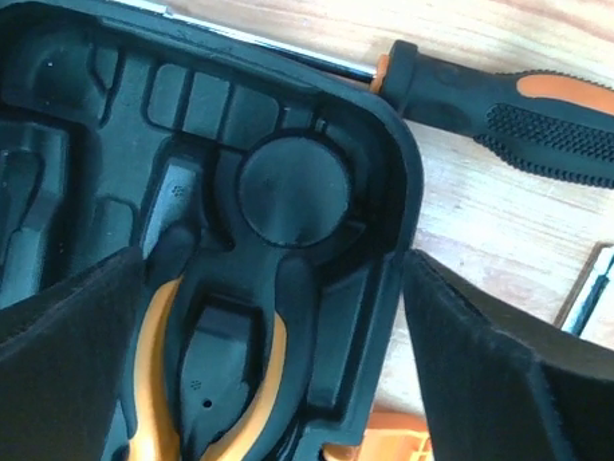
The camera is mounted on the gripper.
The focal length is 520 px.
> Point (107, 245) is how far from the camera?
Options: 17.5 centimeters | 28.6 centimeters
17.5 centimeters
> Depth of point (597, 93) from the viewer?
Options: 14.9 centimeters | 28.0 centimeters
14.9 centimeters
> How far is point (561, 23) from where the picture was taken?
Options: 16.9 centimeters | 8.5 centimeters
16.9 centimeters
> Point (524, 261): more than 35 centimeters from the lens or not?
Options: Yes | No
No
> How far from point (319, 408) is point (107, 245)?
Options: 8.7 centimeters | 32.9 centimeters | 4.5 centimeters | 17.0 centimeters
8.7 centimeters
> the camera and point (176, 153) more than 30 centimeters apart?
Options: No | Yes
No
> What depth does the camera see point (319, 408) at?
Options: 8.6 centimeters | 16.6 centimeters | 2.3 centimeters | 4.4 centimeters
16.6 centimeters
> Compute the depth of point (483, 31) in camera coordinates.
Options: 16.9 centimeters | 9.4 centimeters
16.9 centimeters
